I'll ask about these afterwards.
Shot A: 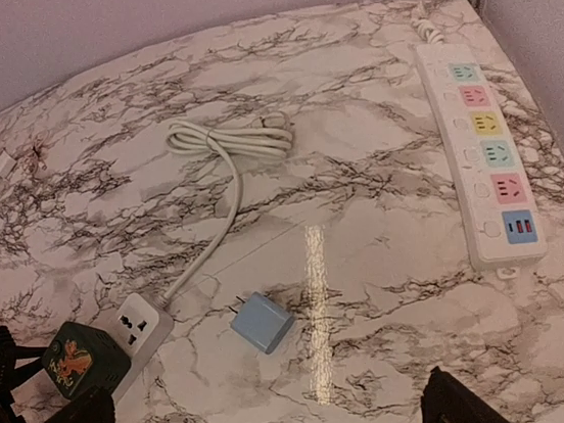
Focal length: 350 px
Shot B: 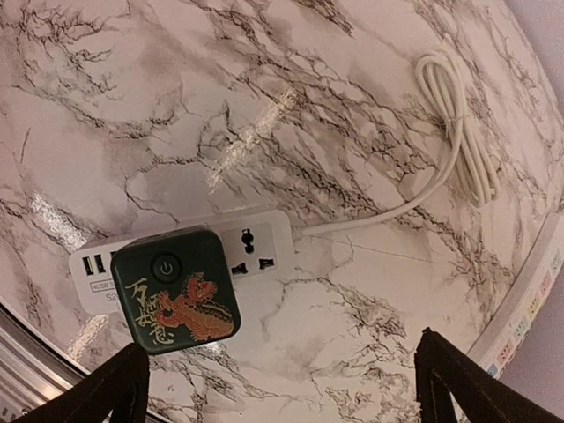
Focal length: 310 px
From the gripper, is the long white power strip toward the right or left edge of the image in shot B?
Right

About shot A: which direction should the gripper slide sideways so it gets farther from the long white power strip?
Left

